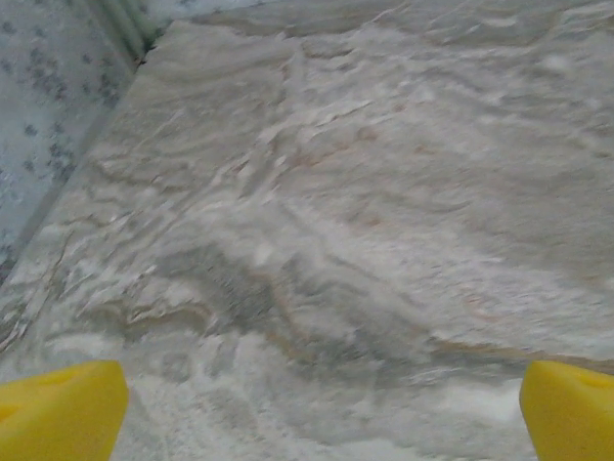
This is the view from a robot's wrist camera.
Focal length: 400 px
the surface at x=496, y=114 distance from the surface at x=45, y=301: 31 centimetres.
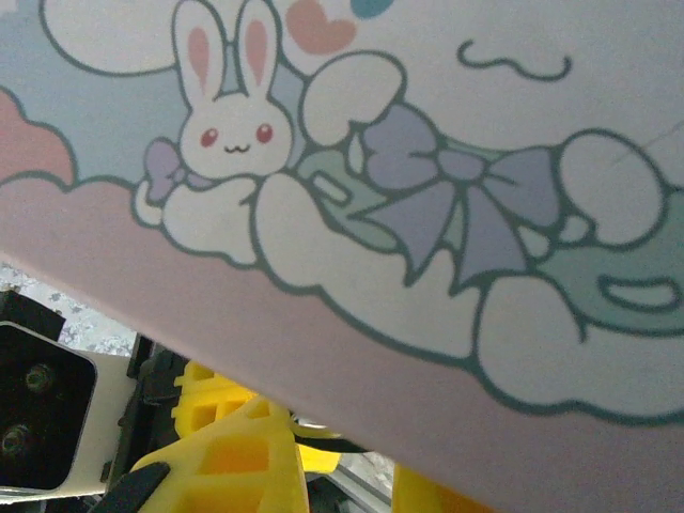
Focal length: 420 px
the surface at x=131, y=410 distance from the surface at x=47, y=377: 4 centimetres.
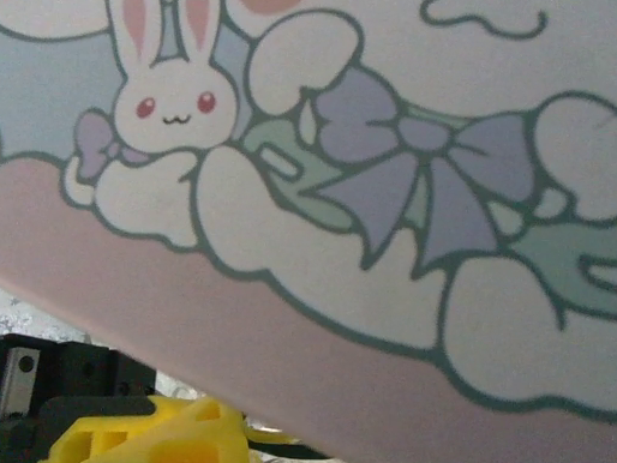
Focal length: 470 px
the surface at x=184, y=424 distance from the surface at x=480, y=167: 6 centimetres.
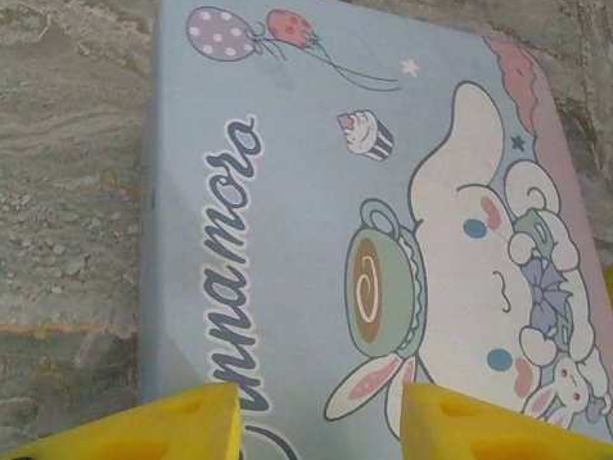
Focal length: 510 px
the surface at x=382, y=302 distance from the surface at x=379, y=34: 8 centimetres.
